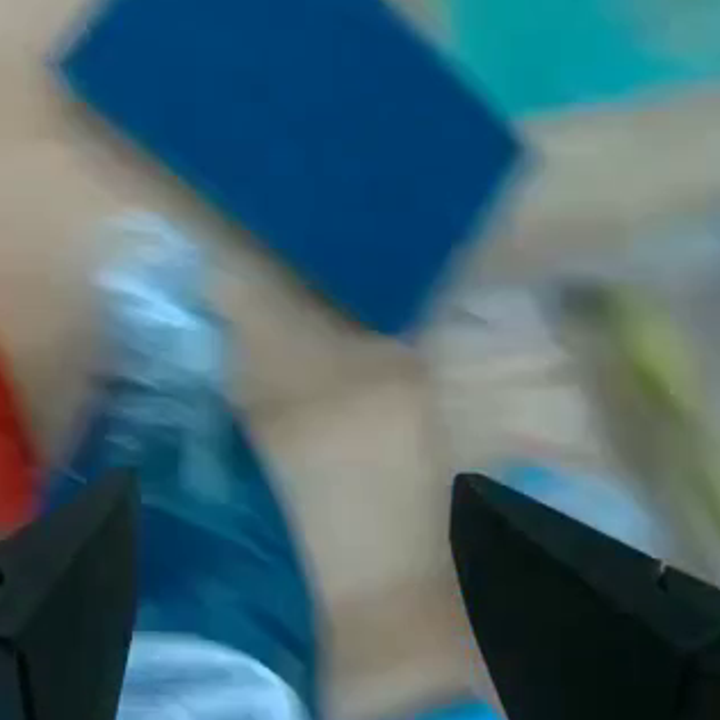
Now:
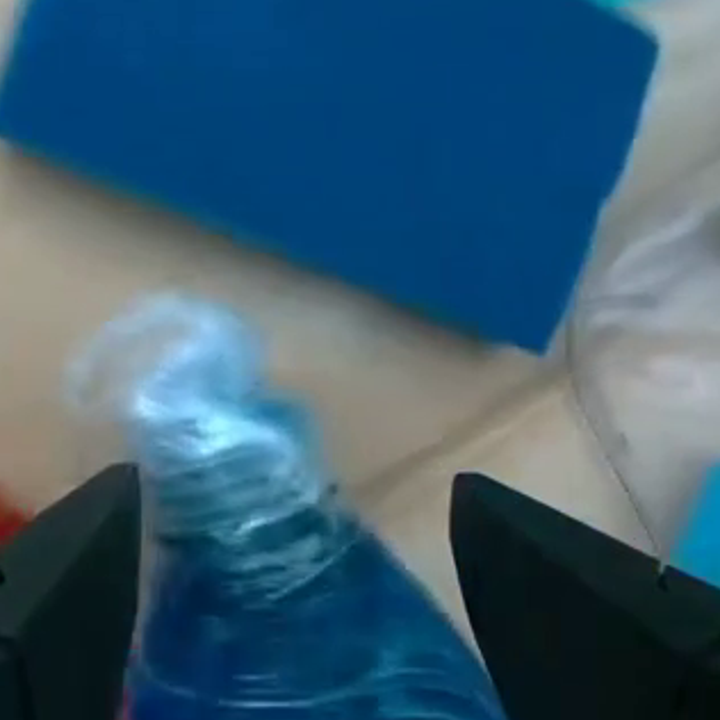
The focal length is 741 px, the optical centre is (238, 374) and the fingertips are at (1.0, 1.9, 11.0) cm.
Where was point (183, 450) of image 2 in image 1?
[136, 318]
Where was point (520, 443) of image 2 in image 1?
[375, 413]
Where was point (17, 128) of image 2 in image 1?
[81, 76]
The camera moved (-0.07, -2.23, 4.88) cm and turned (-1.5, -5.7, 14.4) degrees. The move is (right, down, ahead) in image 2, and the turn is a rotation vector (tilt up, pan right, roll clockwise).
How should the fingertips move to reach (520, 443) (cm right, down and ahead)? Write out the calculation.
In image 1: (375, 413)
Lens distortion: small
Without the rotation = (375, 413) rotated by (1.5, 5.7, -14.4) degrees = (455, 349)
Shift in y = 349 - 443 = -94 px
Pixels from centre = 349 - 374 = -25 px
Depth = (focal length * move down - pixels from centre * move ahead) / shift = (741 * (-2.23) - (-25) * 4.88) / (-94) = (-1652.43 - (-122)) / (-94) = -1530.43 / (-94) = 16.3 cm
Right of the camera = (x - centre x) * depth / focal length = (520 - 238) * 16.3 / 741 = 6.2 cm
Down from the camera = (y - centre y) * depth / focal length = (443 - 374) * 16.3 / 741 = 1.5 cm
From the fingertips = (right, down, depth) - fingertips = (6.2, 1.5, 16.3) - (1.0, 1.9, 11.0) = (5.2, -0.4, 5.3) cm
If I closed now, would that point be between the fingertips? no
